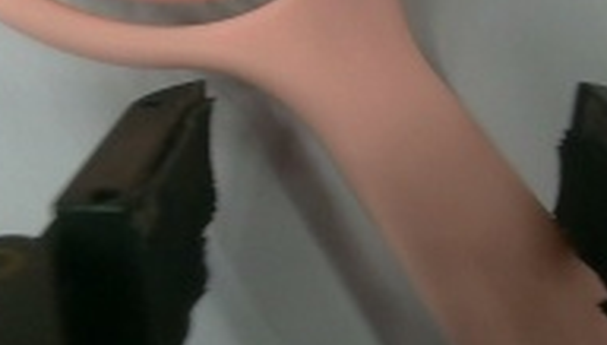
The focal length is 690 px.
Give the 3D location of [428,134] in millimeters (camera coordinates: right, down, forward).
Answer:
(18, -6, 99)

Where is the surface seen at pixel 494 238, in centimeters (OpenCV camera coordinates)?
(2.8, 0.9, 10.0)

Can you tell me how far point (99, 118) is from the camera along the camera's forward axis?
0.116 meters

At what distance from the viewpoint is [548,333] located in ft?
0.309

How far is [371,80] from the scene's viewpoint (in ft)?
0.320

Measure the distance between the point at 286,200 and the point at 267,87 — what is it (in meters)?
0.029

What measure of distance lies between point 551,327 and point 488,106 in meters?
0.045

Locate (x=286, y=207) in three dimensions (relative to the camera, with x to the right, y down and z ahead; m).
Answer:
(-0.003, 0.006, 0.122)

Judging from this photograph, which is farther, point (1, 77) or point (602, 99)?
point (1, 77)

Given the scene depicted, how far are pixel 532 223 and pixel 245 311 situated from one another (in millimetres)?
52

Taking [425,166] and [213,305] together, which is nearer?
[425,166]

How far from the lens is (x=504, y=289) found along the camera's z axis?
0.100 metres

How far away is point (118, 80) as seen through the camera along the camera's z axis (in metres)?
0.116

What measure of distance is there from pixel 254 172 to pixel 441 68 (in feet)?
0.125

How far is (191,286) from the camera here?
85 millimetres

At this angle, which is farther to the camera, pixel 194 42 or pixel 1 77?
pixel 1 77

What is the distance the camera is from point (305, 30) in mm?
95

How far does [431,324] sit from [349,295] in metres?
0.016

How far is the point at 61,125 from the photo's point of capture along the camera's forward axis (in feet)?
0.380

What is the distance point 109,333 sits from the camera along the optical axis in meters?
0.069

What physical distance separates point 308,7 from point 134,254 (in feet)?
0.147
